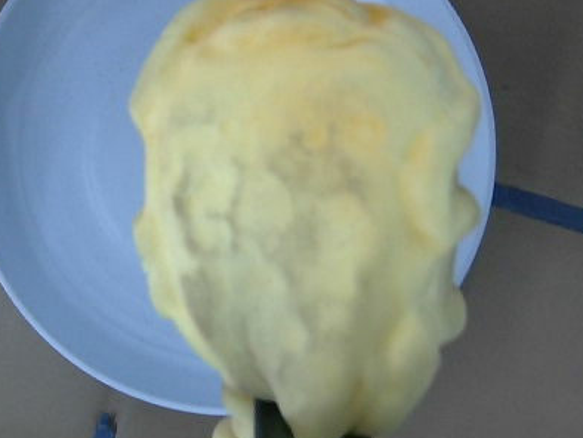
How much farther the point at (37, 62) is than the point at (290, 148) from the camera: 11 cm.
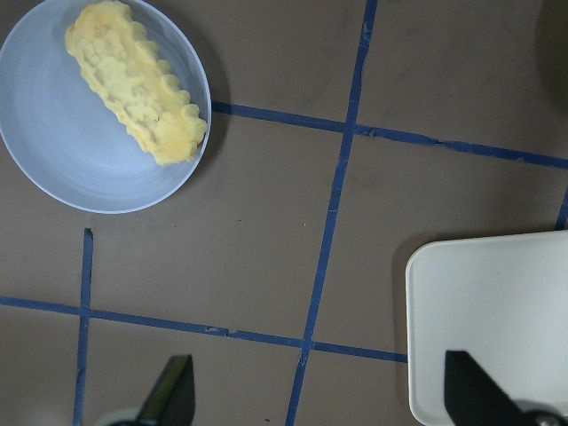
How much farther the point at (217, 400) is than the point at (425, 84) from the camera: 7 cm.
